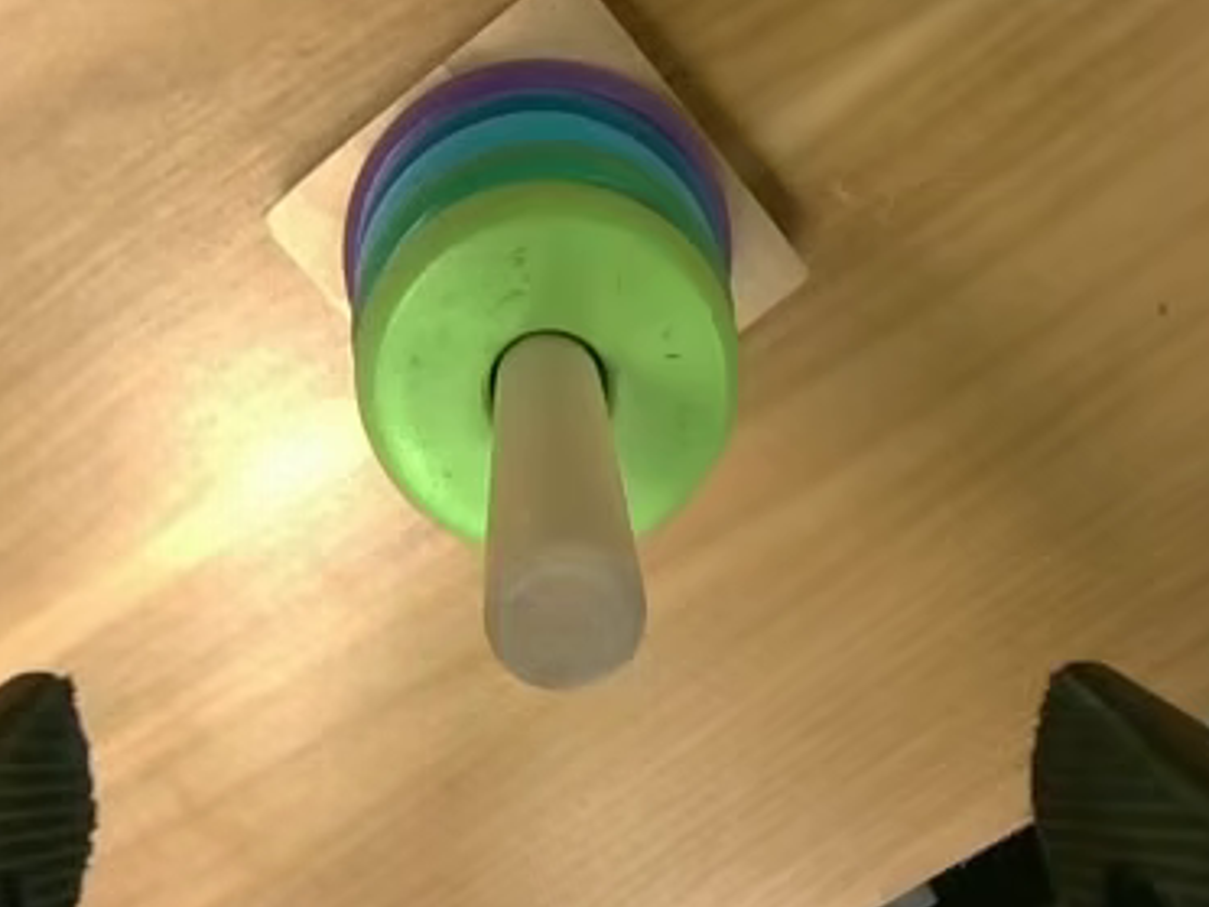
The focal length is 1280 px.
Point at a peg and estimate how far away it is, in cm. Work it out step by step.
Pixel: (563, 528)
Endpoints: (489, 512), (625, 512)
Size in pixels = 625 - 489 = 136 px
True size ~ 1.3 cm
Depth = focal length * true size / size in pixels = 1280 * 1.3 / 136 = 12.2 cm
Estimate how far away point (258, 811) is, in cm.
31.7
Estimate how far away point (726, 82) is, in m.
0.282
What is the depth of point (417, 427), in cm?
16.5
